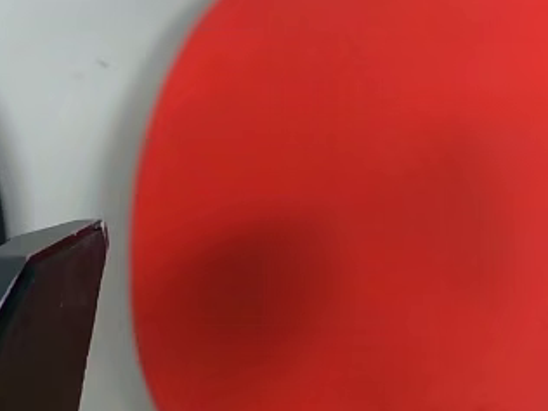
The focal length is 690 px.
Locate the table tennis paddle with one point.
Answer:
(448, 200)

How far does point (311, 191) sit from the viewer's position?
165 mm

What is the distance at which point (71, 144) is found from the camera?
0.18m

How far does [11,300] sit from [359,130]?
0.11 m

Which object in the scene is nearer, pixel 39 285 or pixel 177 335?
pixel 39 285

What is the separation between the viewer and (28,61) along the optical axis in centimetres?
18.3

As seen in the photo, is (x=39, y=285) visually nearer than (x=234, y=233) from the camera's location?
Yes

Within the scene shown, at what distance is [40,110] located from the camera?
7.04 inches

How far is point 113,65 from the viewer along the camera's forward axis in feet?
0.60

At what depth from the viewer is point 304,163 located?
0.549 feet

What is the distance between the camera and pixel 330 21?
0.583 ft

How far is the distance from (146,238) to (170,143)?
0.03m

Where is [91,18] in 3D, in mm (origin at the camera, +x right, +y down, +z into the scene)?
(-51, -53, 187)

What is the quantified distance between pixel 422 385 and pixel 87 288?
0.08 meters

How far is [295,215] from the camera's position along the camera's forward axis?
163 millimetres

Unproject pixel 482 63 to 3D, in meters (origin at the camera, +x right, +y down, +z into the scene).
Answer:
(0.053, -0.036, 0.175)

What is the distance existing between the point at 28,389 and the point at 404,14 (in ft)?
0.46
